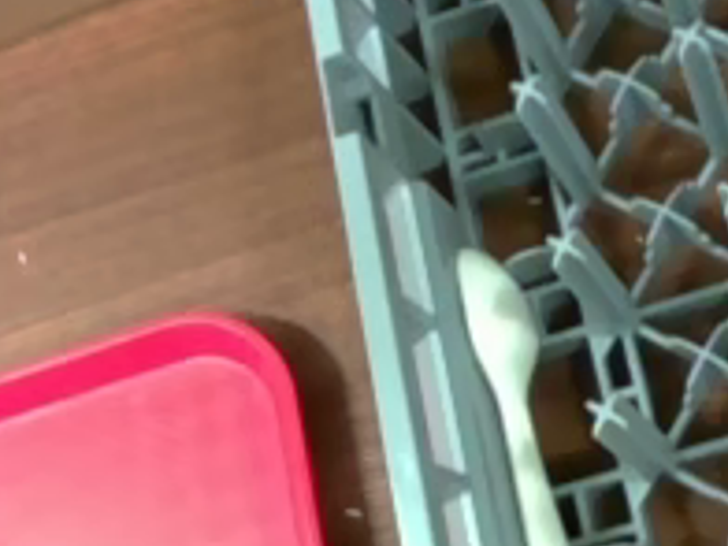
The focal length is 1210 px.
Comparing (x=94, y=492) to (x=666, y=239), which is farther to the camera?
(x=94, y=492)

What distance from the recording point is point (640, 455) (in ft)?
1.240

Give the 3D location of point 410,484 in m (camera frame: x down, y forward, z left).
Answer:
(0.058, 0.336, -0.014)

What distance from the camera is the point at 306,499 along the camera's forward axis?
0.440 metres

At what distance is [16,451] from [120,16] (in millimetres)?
195

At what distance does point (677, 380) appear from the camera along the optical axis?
0.402 metres

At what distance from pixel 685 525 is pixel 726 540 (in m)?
0.014

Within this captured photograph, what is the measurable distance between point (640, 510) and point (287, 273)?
0.177 m

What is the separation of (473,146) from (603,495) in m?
0.142

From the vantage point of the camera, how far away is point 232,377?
0.487 metres

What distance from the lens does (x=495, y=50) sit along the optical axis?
47.9 cm

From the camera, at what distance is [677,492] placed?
39.3 centimetres

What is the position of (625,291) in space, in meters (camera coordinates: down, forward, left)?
(0.006, 0.385, -0.085)

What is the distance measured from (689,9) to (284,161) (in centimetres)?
18.0

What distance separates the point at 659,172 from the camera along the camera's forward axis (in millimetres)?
434

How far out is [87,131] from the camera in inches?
22.05

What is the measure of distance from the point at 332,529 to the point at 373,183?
0.467ft

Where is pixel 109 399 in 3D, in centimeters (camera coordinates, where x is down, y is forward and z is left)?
(4.9, 50.7, 9.5)

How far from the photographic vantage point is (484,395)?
1.309ft
